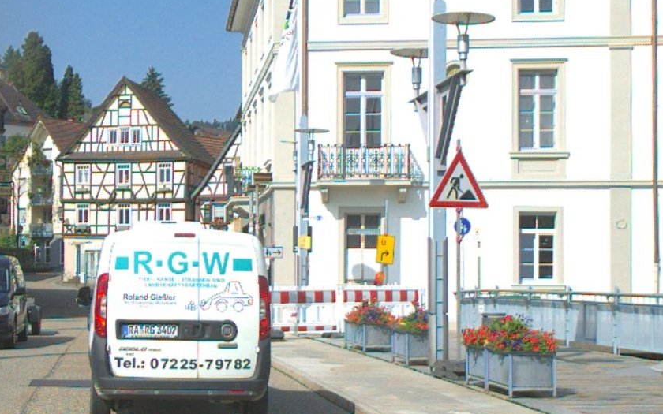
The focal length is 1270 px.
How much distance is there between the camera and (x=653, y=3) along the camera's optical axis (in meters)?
34.1

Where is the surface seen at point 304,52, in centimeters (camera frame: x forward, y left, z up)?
(3418, 74, 391)

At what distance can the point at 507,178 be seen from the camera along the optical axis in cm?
3390

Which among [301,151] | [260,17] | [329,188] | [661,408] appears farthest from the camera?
[260,17]

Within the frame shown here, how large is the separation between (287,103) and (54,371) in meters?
17.1

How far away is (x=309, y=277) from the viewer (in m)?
33.9

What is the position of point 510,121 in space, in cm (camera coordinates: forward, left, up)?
(3403, -462, 210)

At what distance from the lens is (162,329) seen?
468 inches

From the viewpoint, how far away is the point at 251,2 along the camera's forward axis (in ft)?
143

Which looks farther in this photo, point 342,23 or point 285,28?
point 342,23

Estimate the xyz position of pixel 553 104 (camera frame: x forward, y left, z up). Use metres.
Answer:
(34.45, -5.79, 2.56)

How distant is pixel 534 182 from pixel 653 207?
3.05 m

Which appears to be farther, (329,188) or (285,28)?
(329,188)

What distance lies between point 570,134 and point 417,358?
51.1ft

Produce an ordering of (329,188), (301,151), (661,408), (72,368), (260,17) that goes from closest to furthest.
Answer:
(661,408) < (72,368) < (301,151) < (329,188) < (260,17)

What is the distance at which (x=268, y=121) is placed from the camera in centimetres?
3670

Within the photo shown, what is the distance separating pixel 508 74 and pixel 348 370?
17.7 metres

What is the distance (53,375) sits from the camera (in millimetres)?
17348

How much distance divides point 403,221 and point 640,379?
17.8m

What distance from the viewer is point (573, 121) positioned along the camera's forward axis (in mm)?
34067

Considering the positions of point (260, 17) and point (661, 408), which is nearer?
point (661, 408)

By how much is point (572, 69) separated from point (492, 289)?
7.85 m

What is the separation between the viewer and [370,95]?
3433 centimetres
